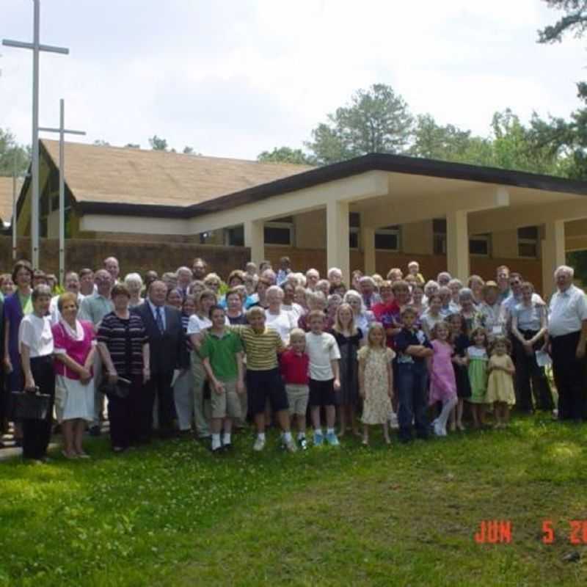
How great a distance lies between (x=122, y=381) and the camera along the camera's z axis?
27.9 feet

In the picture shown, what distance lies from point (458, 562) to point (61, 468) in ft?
12.7

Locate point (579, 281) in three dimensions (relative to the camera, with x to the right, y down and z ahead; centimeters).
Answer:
(1060, -45, 3159)

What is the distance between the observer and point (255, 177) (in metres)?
28.2

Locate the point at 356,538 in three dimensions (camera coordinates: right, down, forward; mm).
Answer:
(460, 1774, 6172)

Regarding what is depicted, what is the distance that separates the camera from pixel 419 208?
2131 centimetres

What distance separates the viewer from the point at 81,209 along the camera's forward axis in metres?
22.6

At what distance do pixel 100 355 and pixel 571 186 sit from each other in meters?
14.7

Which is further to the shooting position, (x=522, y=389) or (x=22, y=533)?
(x=522, y=389)

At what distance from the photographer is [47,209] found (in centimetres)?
2773

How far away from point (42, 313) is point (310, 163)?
237 ft

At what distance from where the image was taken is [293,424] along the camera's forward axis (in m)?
9.75

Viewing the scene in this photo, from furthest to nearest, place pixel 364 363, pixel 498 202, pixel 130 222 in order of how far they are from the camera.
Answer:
pixel 130 222 > pixel 498 202 > pixel 364 363

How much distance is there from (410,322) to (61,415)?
3803 millimetres

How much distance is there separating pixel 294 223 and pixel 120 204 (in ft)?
15.5

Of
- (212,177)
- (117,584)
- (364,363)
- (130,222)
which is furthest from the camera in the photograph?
(212,177)

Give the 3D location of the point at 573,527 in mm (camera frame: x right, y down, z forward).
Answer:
(2071, 1735, 6301)

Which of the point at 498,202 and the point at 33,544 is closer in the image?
the point at 33,544

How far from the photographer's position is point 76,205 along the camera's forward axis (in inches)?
891

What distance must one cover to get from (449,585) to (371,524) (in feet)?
3.52

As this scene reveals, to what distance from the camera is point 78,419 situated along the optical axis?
8.41 metres

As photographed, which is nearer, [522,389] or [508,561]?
[508,561]

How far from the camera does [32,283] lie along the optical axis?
9.01 metres
